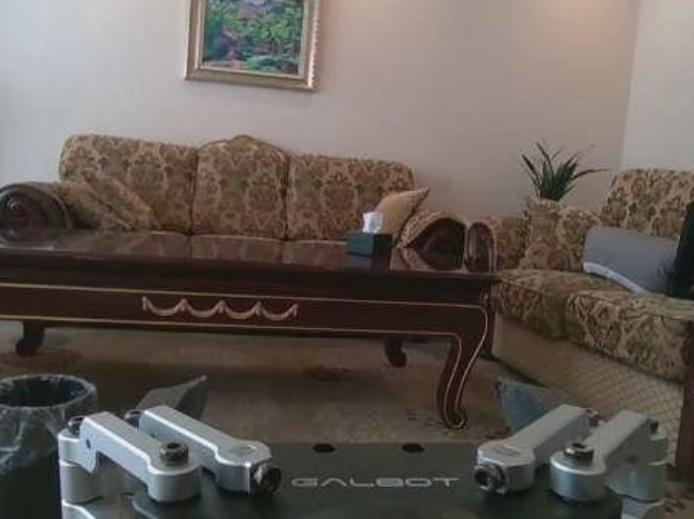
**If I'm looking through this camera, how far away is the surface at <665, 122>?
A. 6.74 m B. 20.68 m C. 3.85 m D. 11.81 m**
C.

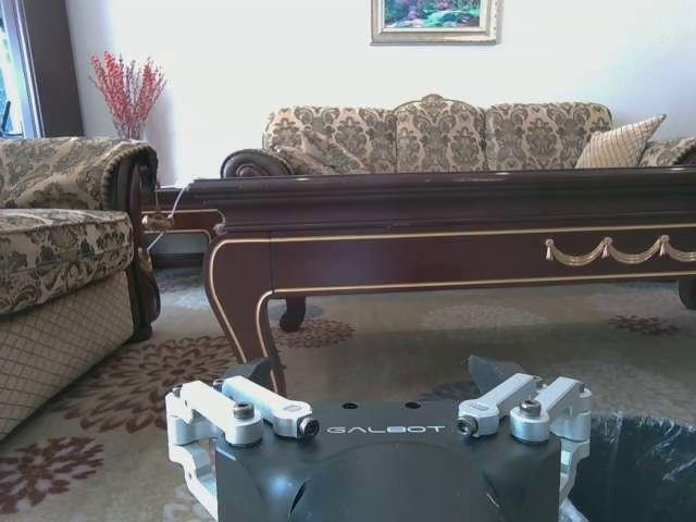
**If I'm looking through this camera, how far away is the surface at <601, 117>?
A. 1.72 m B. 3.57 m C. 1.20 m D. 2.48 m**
D.

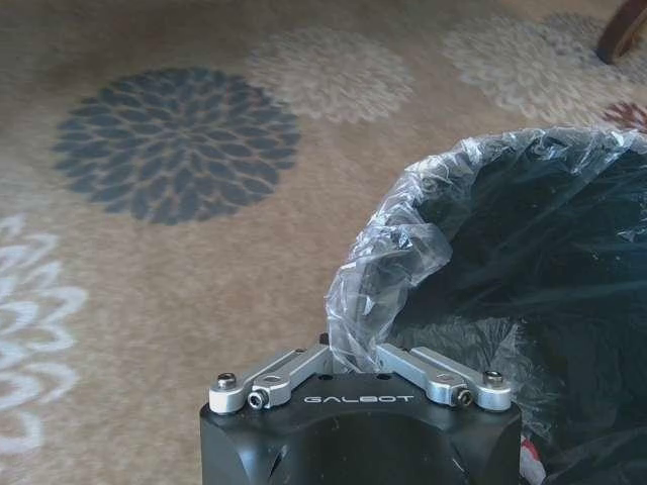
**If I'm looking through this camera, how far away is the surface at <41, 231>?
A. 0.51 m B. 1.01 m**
A.

